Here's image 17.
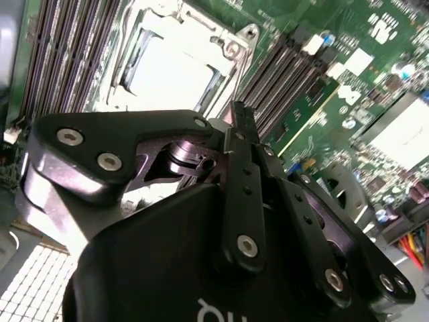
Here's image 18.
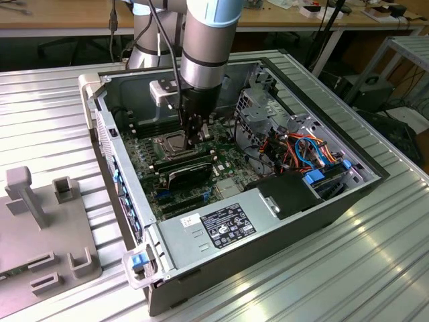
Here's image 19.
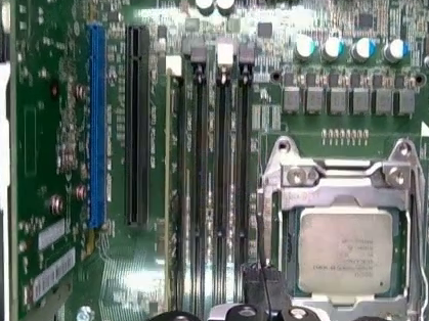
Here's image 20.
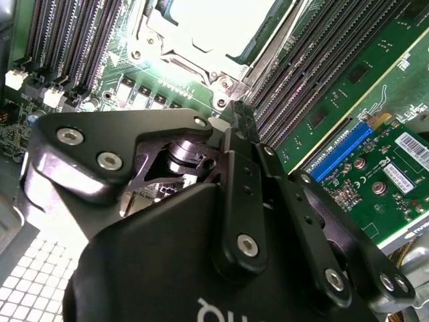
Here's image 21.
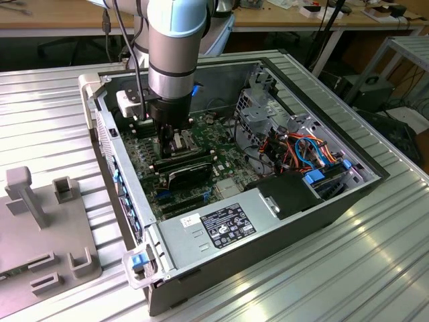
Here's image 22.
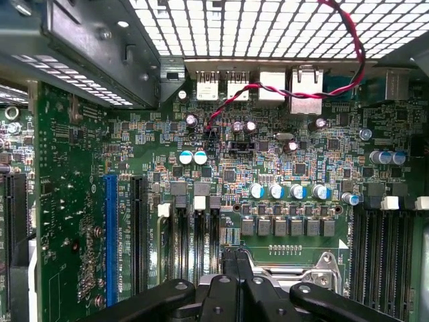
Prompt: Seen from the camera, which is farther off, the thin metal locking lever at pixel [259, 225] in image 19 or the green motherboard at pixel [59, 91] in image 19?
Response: The thin metal locking lever.

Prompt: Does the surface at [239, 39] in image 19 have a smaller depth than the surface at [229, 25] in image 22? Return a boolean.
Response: False

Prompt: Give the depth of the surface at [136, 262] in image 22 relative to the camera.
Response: 16.7 cm.

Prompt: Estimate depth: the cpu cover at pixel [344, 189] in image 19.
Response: 18.1 cm.

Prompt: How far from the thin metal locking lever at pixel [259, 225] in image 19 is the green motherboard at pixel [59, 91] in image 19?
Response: 10.4 cm.

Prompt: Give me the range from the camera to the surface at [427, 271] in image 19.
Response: 18.7 cm.

